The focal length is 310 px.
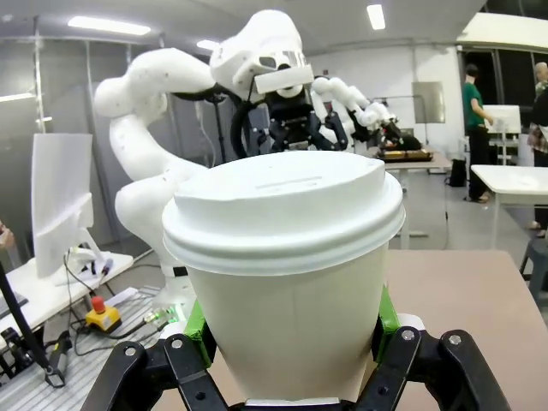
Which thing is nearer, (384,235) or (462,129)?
(384,235)

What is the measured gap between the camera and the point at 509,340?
13.79 inches

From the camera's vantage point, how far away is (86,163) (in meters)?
1.096

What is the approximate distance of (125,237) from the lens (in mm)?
3806

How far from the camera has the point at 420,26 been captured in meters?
3.957

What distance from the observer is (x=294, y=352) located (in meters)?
0.093

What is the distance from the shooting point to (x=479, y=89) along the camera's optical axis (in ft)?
15.778

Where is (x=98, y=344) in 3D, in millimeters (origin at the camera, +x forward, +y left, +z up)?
(705, 483, -362)

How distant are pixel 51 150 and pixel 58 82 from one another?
2920 millimetres

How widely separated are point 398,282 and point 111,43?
14.005 feet

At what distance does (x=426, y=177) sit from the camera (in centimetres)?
494.2

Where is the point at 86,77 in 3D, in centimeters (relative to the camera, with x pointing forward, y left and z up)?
(298.8, 223.7, 160.2)

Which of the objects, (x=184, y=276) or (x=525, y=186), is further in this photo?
(x=525, y=186)

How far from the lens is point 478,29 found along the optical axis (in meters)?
4.222

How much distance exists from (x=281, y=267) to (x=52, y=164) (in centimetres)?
88.5

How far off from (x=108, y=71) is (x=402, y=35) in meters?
4.716

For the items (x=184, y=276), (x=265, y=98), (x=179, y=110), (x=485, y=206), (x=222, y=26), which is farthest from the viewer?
(x=179, y=110)

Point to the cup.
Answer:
[287, 248]
